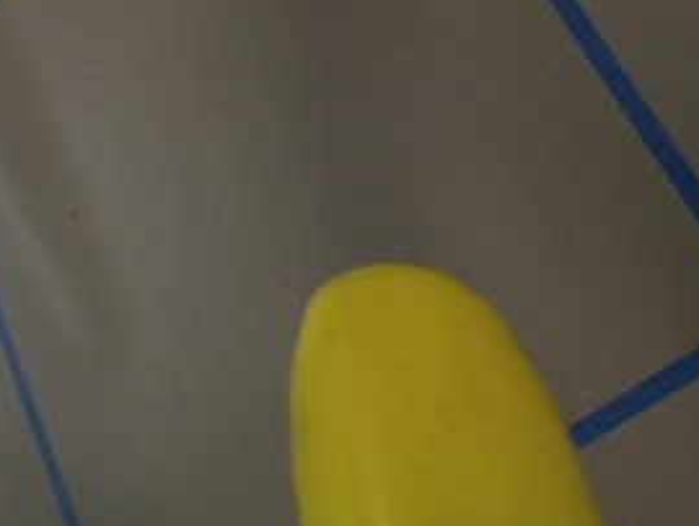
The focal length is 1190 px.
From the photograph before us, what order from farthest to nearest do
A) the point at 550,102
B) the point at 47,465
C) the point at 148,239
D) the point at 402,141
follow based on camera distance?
the point at 47,465
the point at 148,239
the point at 402,141
the point at 550,102

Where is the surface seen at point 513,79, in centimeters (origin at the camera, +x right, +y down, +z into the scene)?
(7.2, -8.0, 51.4)

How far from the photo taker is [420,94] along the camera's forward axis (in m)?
0.54

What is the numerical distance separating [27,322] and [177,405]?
5.03 inches

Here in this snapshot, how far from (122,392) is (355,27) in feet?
0.79

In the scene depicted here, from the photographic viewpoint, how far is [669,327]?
0.47 meters

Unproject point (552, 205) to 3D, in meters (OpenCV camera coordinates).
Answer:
(0.086, -0.024, 0.504)

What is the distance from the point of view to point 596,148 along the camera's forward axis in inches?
19.34

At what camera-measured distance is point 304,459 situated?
182mm

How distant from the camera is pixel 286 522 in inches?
23.39

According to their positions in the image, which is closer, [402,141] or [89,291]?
[402,141]

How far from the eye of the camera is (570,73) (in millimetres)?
498

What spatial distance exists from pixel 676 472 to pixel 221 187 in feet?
0.89

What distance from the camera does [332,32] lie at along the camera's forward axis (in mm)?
573

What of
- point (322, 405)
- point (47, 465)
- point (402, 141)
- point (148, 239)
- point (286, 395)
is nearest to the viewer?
point (322, 405)

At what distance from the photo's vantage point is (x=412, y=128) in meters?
0.55

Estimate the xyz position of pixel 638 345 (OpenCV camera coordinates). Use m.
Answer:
(0.116, 0.033, 0.482)

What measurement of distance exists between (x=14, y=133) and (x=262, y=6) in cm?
20.3

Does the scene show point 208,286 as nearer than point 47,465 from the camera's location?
Yes

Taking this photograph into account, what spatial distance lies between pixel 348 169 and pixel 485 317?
0.39 meters

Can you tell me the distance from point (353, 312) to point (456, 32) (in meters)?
0.36

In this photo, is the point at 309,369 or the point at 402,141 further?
the point at 402,141

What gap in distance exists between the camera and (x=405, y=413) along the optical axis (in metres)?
0.17
